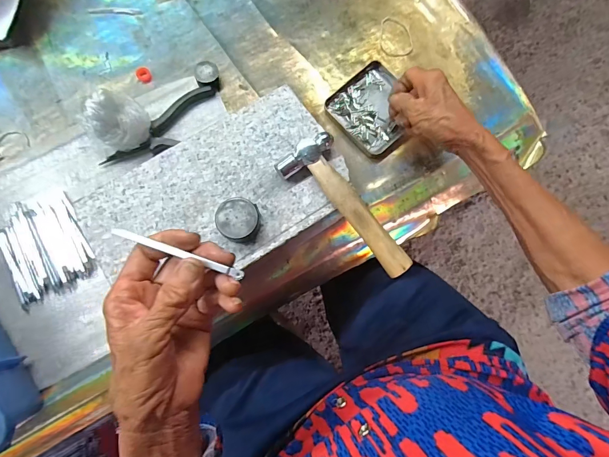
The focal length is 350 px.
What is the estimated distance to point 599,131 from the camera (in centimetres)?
105.8

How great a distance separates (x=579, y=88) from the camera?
1.101 meters

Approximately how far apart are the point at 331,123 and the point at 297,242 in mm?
158

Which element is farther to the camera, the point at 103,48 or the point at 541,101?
the point at 541,101

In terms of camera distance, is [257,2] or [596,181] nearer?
[257,2]

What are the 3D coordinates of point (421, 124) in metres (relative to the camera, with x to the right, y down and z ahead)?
(0.121, -0.107, 0.358)

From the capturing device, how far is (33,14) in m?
0.467

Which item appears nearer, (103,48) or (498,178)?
(498,178)

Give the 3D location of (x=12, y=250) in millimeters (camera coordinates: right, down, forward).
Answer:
(-323, 24, 384)

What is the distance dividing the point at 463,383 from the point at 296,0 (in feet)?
1.648

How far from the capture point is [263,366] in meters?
0.447

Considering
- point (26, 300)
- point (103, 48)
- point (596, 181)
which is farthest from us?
point (596, 181)

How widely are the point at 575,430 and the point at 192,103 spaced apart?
47.4 cm

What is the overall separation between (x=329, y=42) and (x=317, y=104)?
97 mm

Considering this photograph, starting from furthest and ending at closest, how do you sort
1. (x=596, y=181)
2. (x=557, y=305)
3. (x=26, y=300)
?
(x=596, y=181), (x=26, y=300), (x=557, y=305)

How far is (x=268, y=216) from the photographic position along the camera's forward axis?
12.95 inches

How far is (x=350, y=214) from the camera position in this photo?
0.317 m

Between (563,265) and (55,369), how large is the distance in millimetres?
511

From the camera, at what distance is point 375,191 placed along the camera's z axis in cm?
41.9

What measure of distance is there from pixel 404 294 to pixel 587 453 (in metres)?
0.242

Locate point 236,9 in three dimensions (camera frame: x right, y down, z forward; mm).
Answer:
(-93, -297, 472)

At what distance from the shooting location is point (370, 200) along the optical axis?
41.8 cm

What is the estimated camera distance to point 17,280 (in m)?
0.378
